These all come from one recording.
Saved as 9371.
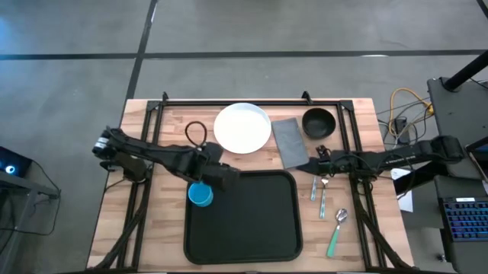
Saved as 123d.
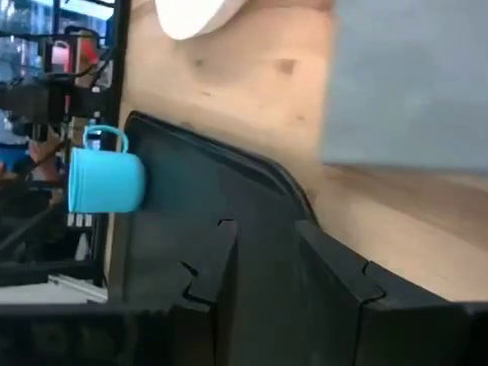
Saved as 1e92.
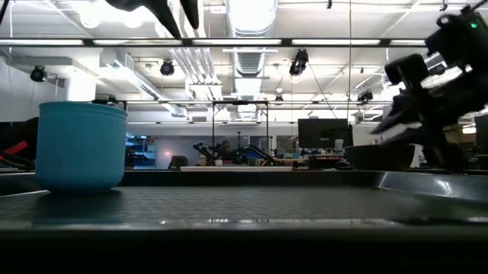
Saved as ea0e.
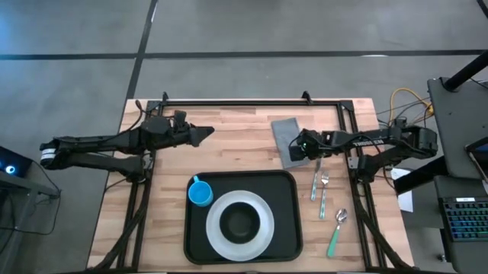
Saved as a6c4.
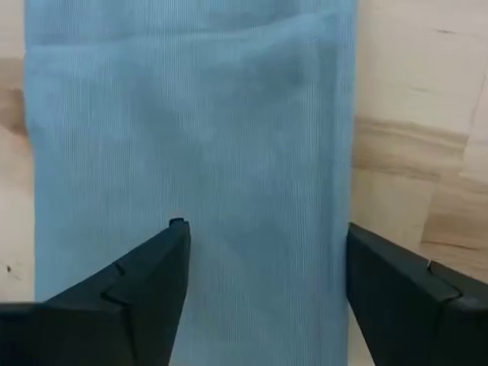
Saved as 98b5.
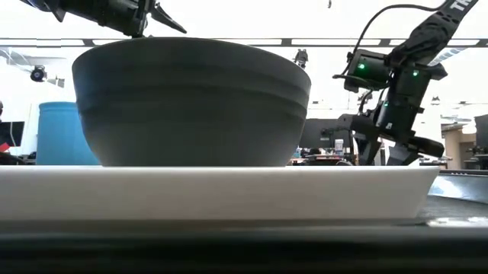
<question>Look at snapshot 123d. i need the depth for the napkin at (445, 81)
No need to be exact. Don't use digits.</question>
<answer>Twelve centimetres.</answer>
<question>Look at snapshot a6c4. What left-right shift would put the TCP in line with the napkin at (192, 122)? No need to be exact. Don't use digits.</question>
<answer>Left: three centimetres.</answer>
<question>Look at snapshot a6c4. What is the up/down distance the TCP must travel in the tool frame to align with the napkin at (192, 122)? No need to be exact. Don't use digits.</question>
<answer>Up: three centimetres.</answer>
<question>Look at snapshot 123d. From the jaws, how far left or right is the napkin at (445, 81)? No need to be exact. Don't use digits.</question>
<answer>Right: six centimetres.</answer>
